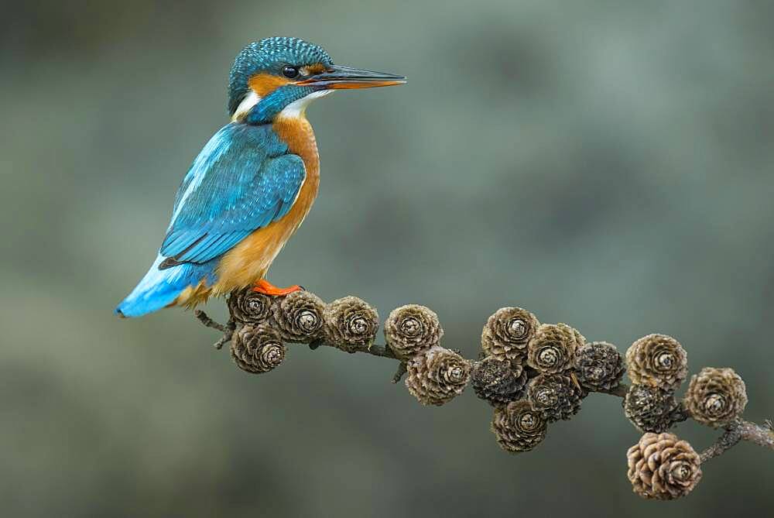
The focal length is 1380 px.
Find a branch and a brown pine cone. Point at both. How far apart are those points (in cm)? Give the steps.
Branch: at (515, 374), depth ≈ 54.7 cm
Brown pine cone: at (662, 467), depth ≈ 50.4 cm
Difference across the image ≈ 5.9 cm
Depth difference = 54.7 − 50.4 = 4.3 cm
Straight-line distance = √(difference across the image² + depth difference²) = √(5.9² + 4.3²) = 7.3 cm
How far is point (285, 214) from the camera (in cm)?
65.1
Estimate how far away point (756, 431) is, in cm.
51.4
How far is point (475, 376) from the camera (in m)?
0.549
